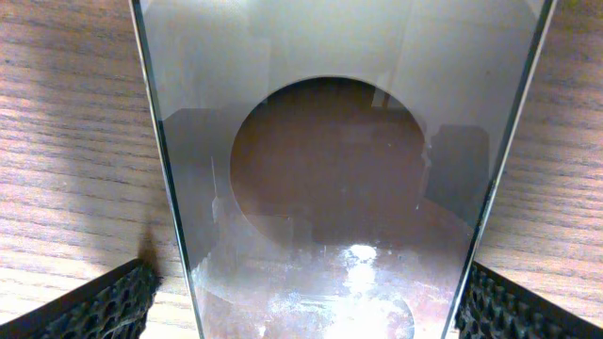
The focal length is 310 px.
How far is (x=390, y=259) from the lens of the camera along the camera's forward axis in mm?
80

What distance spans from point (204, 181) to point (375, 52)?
0.047m

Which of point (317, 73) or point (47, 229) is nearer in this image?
point (317, 73)

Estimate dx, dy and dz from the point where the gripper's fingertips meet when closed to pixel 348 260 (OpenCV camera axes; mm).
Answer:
(13, -10, -15)

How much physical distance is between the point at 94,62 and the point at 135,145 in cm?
2.0

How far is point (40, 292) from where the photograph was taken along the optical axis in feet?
0.322

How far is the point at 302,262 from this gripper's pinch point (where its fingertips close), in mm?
17

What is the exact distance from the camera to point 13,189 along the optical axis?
8.2 cm

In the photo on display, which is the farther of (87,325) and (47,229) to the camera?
(47,229)

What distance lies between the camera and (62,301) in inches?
2.62

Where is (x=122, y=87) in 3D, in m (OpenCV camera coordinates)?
(-0.042, -0.019, 0.070)

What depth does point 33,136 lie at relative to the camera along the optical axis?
0.076m

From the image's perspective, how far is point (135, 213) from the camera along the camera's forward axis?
0.085m

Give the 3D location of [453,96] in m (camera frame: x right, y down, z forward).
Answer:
(0.031, -0.015, 0.062)

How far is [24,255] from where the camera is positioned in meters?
0.092

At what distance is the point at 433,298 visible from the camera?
86 millimetres

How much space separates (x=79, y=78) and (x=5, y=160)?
0.033 meters

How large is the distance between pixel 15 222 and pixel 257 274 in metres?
0.071

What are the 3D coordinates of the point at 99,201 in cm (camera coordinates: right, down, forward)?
(-5.6, 0.9, 8.3)

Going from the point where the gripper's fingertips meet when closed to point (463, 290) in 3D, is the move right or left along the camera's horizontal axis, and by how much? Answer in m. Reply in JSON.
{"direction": "right", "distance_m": 0.047}

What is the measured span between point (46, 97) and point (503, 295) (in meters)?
0.118

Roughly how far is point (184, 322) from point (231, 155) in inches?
2.72

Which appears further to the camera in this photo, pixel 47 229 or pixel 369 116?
pixel 47 229

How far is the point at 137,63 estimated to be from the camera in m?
0.068
